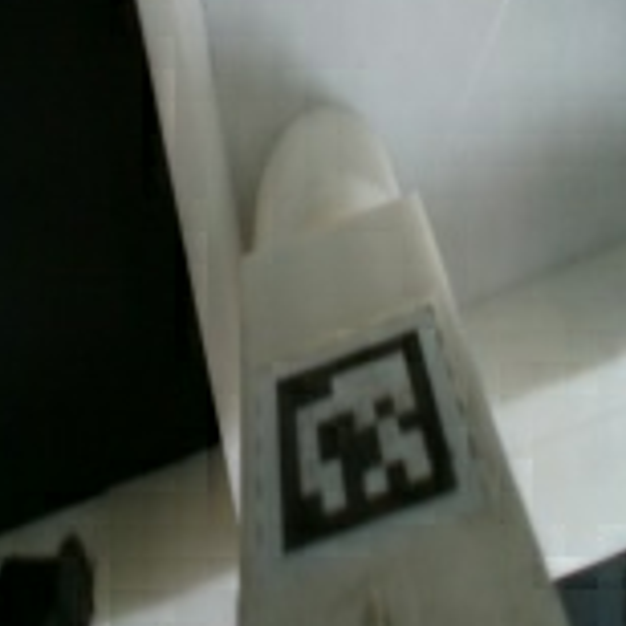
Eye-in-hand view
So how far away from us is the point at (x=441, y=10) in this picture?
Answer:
In camera coordinates, the point at (x=441, y=10) has a depth of 5.3 inches.
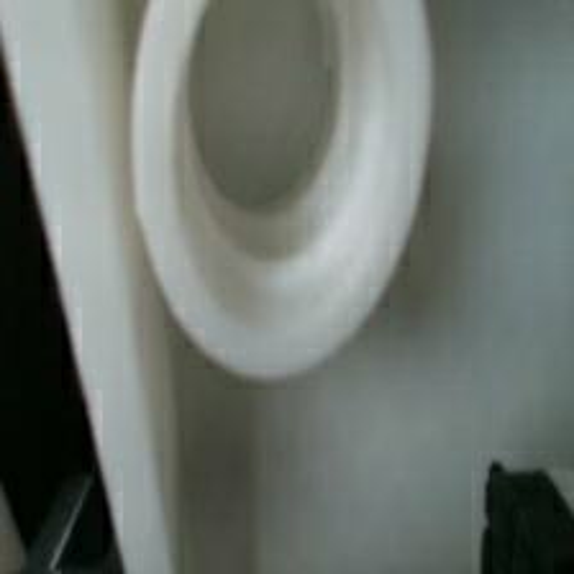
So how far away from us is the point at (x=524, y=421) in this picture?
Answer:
In camera coordinates, the point at (x=524, y=421) has a depth of 4.5 inches.
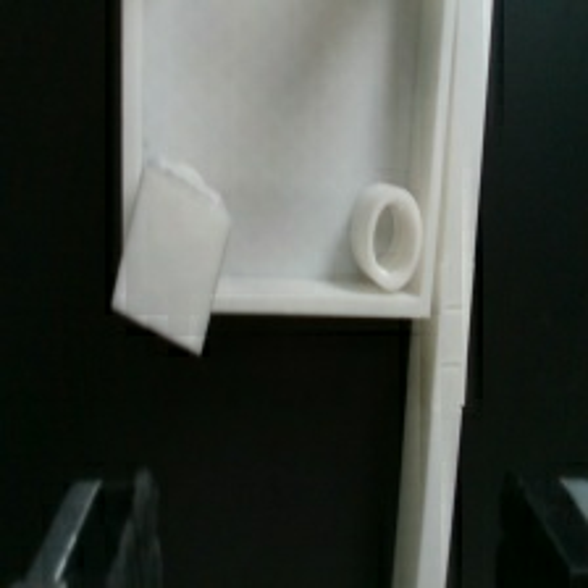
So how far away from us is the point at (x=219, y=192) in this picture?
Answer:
In camera coordinates, the point at (x=219, y=192) has a depth of 9.1 inches.
